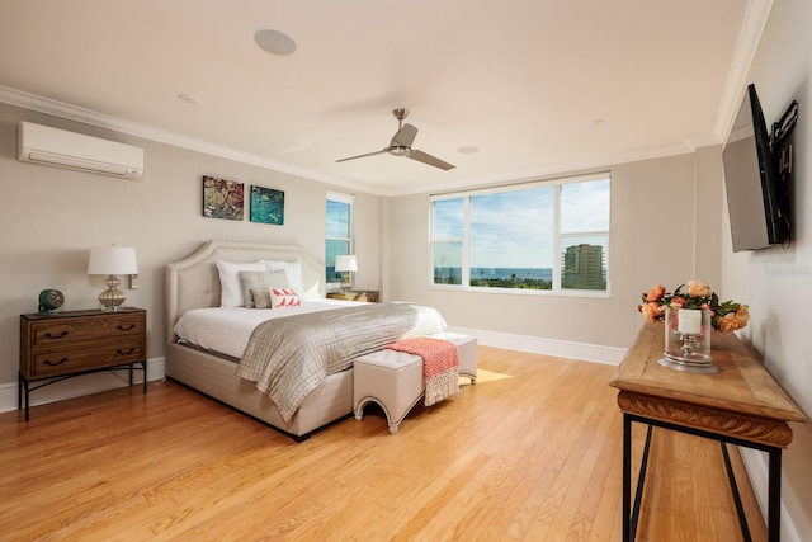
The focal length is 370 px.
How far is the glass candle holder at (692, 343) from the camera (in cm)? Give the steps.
Edges: (690, 308), (690, 372)
Actual size ≈ 27.5 cm
Size in the image = 372 - 308 = 64 px
Depth = focal length · actual size / size in the image = 370 · 27.5 / 64 = 159.0 cm
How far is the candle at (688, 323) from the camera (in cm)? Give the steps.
Edges: (689, 309), (689, 335)
Actual size ≈ 11.1 cm
Size in the image = 335 - 309 = 26 px
Depth = focal length · actual size / size in the image = 370 · 11.1 / 26 = 158.0 cm
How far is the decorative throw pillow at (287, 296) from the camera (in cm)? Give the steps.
Edges: (269, 298), (300, 298)
Actual size ≈ 32.6 cm
Size in the image = 300 - 269 = 31 px
Depth = focal length · actual size / size in the image = 370 · 32.6 / 31 = 389.1 cm
